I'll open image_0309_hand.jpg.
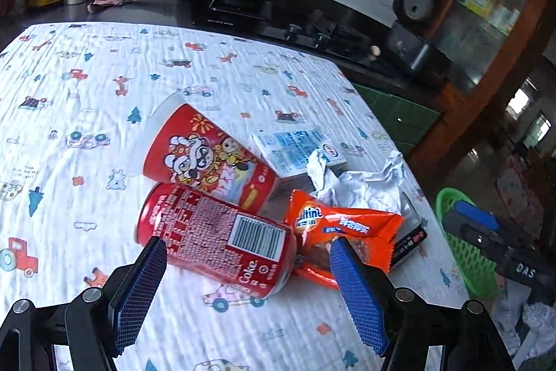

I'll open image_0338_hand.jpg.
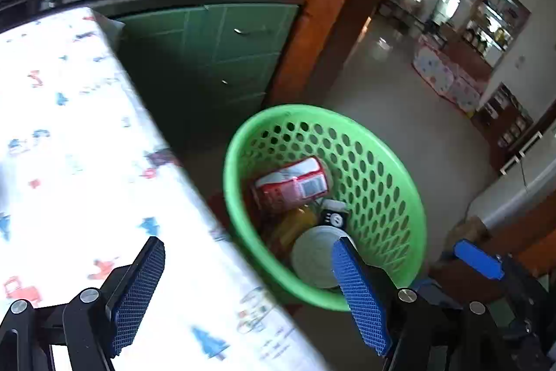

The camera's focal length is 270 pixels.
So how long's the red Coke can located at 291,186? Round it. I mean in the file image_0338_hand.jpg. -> Around 4 inches long.
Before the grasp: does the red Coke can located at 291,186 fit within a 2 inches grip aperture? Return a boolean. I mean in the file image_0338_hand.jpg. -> False
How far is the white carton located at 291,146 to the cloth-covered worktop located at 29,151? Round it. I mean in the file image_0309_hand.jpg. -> I'd say 12 inches.
